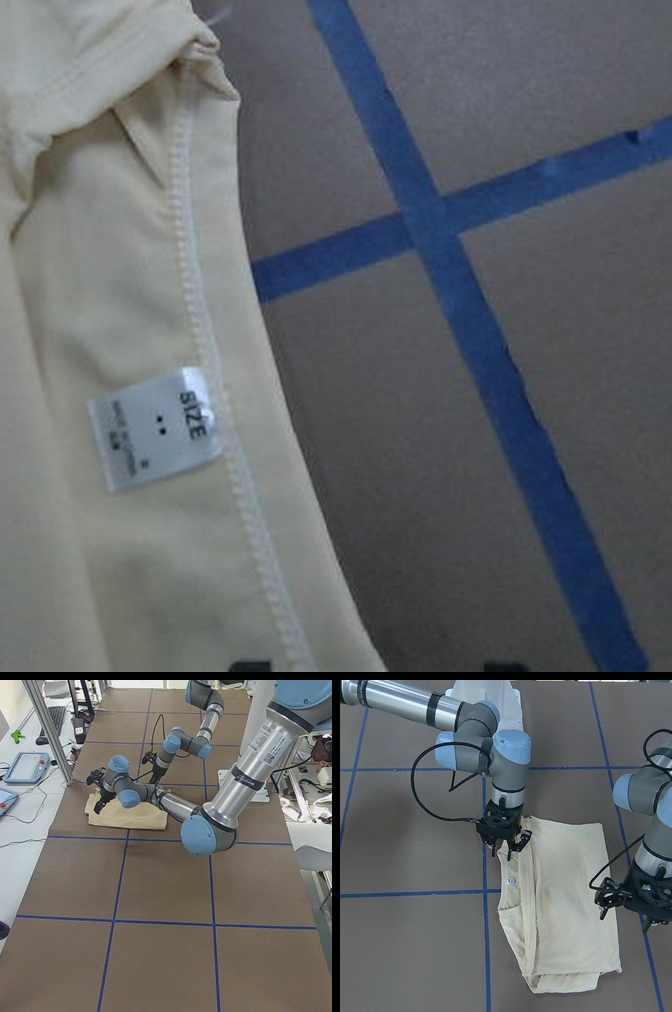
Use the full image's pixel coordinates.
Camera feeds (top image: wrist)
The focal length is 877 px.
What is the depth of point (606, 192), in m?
0.199
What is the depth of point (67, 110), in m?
0.213
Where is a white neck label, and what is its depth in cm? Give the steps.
Location: (156, 441)
Edge pixels: (98, 445), (213, 411)
Span in pixels = sqrt((213 - 98)^2 + (445 - 411)^2) = 120 px
True span ≈ 2.6 cm
Distance = focal length * true span / span in pixels = 877 * 2.6 / 120 = 19.0 cm
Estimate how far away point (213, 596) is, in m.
0.166
